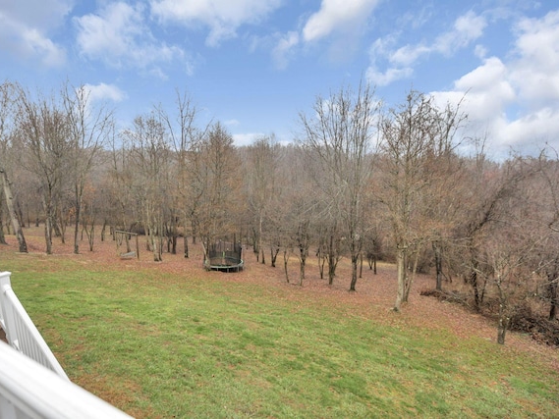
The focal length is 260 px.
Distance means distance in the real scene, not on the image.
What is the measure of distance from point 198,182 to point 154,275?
20.9 feet

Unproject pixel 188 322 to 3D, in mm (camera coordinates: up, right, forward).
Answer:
(-3090, -2509, 6990)

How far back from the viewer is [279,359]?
19.6 ft

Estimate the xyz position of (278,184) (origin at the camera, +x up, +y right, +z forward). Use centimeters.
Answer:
(233, -13, 2451)

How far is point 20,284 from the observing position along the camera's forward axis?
26.0 ft

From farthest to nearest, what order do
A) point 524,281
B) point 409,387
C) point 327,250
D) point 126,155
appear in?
point 126,155 > point 327,250 > point 524,281 > point 409,387

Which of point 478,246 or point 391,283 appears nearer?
point 478,246

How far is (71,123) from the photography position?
15.3 meters

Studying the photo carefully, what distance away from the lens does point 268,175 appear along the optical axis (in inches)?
964

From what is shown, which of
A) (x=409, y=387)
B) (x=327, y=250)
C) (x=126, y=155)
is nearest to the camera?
(x=409, y=387)

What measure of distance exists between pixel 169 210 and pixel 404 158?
63.6ft

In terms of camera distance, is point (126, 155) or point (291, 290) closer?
point (291, 290)

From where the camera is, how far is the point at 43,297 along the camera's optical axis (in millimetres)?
7015

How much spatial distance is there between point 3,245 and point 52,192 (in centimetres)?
404

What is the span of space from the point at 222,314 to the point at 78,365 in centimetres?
413

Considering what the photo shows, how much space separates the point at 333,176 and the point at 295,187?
5.88 metres

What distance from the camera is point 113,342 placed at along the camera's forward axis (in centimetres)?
523

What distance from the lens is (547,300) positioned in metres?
11.3

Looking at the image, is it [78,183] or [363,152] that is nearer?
[363,152]

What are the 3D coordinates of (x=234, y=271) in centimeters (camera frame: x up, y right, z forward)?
(-406, -299, 1684)

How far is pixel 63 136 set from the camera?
14453mm

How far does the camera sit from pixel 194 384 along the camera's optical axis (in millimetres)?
4503

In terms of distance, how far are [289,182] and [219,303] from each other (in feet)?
60.9
